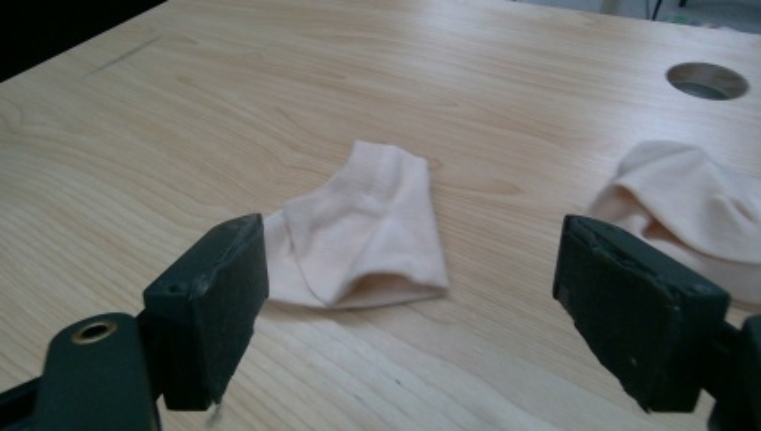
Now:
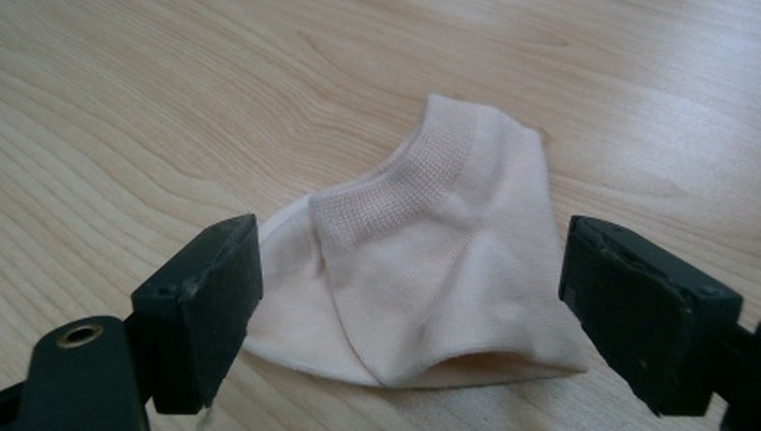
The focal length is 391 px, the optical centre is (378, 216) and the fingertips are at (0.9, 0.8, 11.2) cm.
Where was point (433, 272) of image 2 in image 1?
[358, 243]
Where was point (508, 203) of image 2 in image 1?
[403, 200]
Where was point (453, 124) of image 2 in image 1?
[368, 157]
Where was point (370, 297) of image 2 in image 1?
[321, 261]
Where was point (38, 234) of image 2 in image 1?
[104, 246]
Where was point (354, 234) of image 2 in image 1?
[310, 223]
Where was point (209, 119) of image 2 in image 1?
[216, 168]
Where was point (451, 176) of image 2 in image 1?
[367, 186]
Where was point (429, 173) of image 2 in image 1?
[354, 185]
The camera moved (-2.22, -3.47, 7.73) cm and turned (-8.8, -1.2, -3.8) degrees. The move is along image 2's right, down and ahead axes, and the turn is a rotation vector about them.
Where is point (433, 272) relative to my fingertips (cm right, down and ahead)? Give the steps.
Match in image 1: (358, 243)
Lens distortion: small
Without the rotation = (358, 243) rotated by (8.8, 1.2, 3.8) degrees = (366, 182)
Parallax in y = 182 - 272 = -90 px
Pixels from centre = 182 - 216 = -34 px
Depth = (focal length * move down - pixels from centre * move ahead) / parallax = (391 * (-3.47) - (-34) * 7.73) / (-90) = (-1356.77 - (-262.82)) / (-90) = -1093.95 / (-90) = 12.2 cm
Right of the camera = (x - centre x) * depth / focal length = (433 - 378) * 12.2 / 391 = 1.7 cm
Down from the camera = (y - centre y) * depth / focal length = (272 - 216) * 12.2 / 391 = 1.7 cm
Offset = (right, down, depth) - fingertips = (1.7, 1.7, 12.2) - (0.9, 0.8, 11.2) = (0.8, 0.9, 1.0) cm
Between the fingers? maybe
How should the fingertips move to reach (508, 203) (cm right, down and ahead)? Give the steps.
Match in image 1: (403, 200)
Lens distortion: small
Without the rotation = (403, 200) rotated by (8.8, 1.2, 3.8) degrees = (415, 141)
Parallax in x = 415 - 508 = -93 px
Pixels from centre = 415 - 378 = 37 px
Depth = (focal length * move right - pixels from centre * move ahead) / parallax = (391 * (-2.22) - 37 * 7.73) / (-93) = (-868.02 - 286.01) / (-93) = -1154.03 / (-93) = 12.4 cm
Right of the camera = (x - centre x) * depth / focal length = (508 - 378) * 12.4 / 391 = 4.1 cm
Down from the camera = (y - centre y) * depth / focal length = (203 - 216) * 12.4 / 391 = -0.4 cm
Offset = (right, down, depth) - fingertips = (4.1, -0.4, 12.4) - (0.9, 0.8, 11.2) = (3.2, -1.2, 1.2) cm
Between the fingers? maybe
